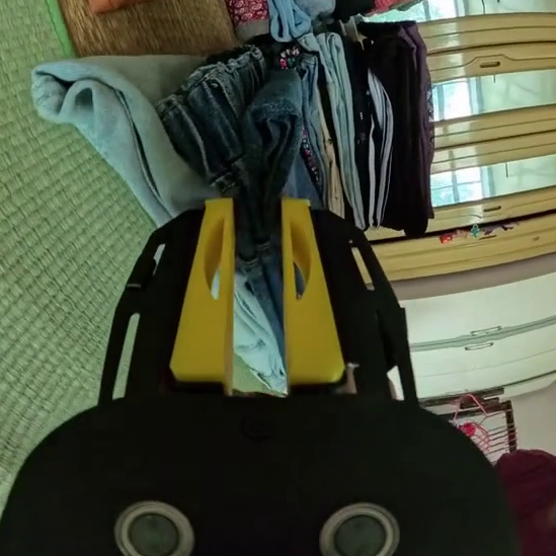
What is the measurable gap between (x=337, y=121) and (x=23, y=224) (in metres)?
0.88

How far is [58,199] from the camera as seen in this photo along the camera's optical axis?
243 mm

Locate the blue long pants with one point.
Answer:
[244,122]

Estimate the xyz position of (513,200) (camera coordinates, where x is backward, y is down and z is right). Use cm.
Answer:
(-179.4, -50.0, 191.0)

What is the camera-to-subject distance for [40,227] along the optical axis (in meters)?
0.23

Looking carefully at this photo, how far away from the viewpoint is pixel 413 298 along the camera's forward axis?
266.9 centimetres

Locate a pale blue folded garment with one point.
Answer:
(102,106)

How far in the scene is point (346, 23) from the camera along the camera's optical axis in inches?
25.86

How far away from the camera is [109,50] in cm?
27.3

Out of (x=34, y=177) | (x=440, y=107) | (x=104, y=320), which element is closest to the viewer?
(x=34, y=177)

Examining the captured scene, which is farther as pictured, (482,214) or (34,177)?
(482,214)

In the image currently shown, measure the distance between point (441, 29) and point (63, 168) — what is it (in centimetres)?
197.8

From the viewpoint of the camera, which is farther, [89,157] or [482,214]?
[482,214]

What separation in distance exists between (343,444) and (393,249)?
8.030 ft

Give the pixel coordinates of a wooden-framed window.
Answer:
(518,101)

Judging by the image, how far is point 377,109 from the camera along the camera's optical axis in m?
0.78

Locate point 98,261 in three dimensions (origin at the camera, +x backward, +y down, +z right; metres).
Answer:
(-0.300, -0.011, -0.212)

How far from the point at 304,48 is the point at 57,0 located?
2.287 feet

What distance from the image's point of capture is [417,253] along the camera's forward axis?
7.589 feet

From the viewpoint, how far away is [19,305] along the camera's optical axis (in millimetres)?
207
